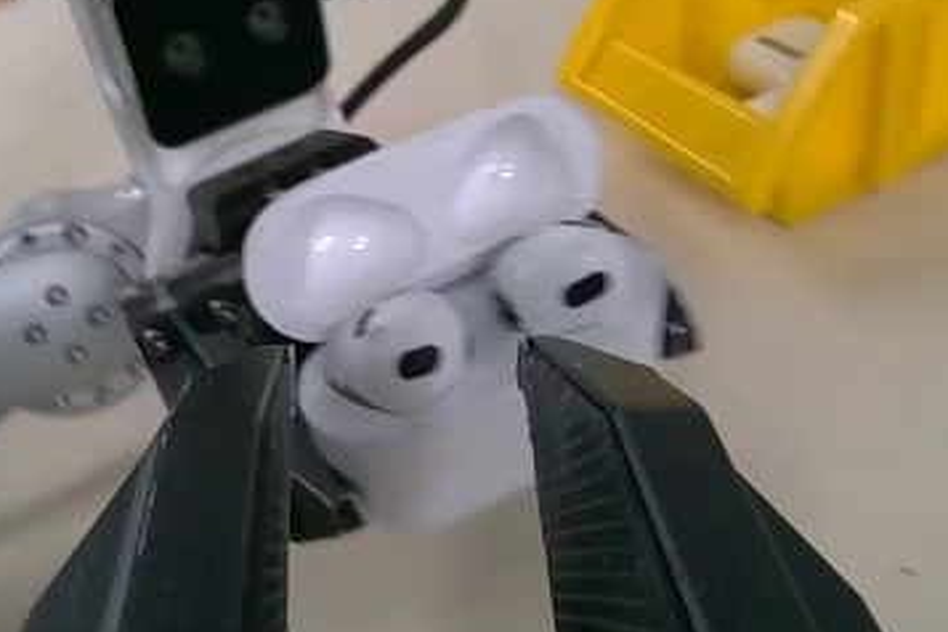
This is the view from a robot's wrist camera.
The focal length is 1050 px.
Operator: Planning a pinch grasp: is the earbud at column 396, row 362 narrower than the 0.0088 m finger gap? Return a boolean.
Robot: False
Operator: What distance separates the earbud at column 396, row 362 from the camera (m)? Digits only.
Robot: 0.151
